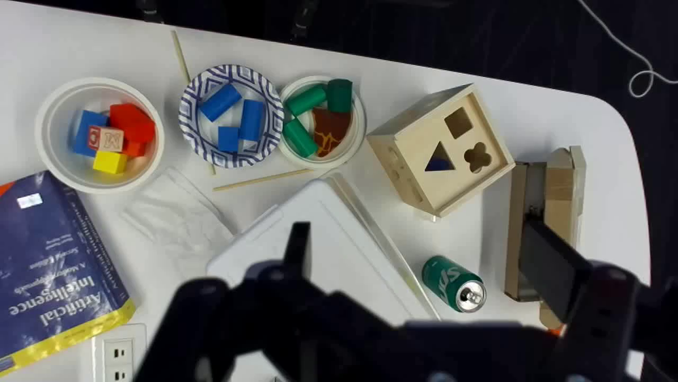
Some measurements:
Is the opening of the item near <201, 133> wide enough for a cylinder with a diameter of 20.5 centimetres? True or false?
false
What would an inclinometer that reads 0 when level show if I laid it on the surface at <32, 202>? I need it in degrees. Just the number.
1
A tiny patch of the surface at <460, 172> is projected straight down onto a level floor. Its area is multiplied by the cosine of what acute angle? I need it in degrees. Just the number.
5
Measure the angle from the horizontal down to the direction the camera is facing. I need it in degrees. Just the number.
76
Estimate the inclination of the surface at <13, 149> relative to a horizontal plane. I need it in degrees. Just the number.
0
